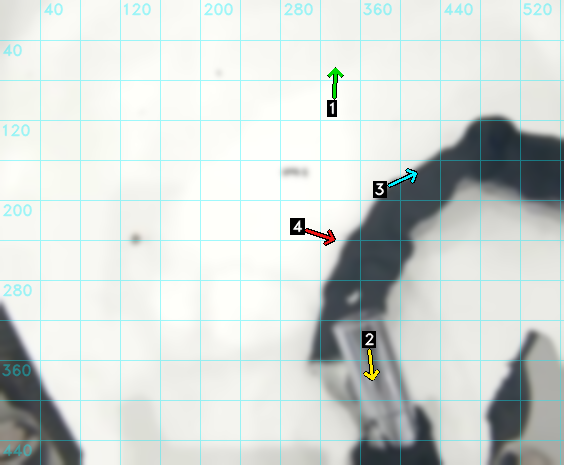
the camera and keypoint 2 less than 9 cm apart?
No
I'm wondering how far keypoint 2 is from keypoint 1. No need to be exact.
That's roughly 18 cm.
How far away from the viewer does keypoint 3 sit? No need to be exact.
22 cm from the camera.
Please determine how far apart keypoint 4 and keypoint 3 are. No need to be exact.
Straight line: 5 cm.
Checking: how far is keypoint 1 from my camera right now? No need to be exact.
Close to 27 cm.
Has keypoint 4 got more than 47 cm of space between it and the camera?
No
